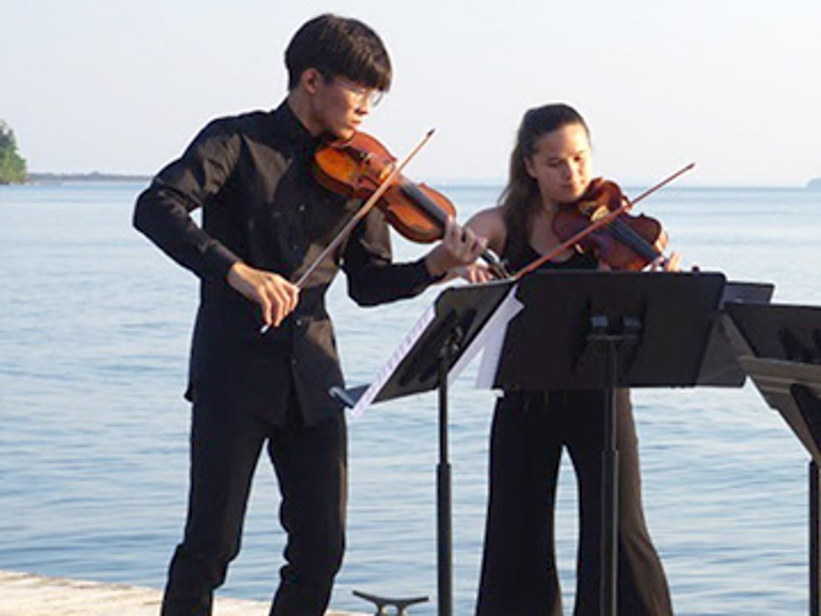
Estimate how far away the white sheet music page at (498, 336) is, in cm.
400.4
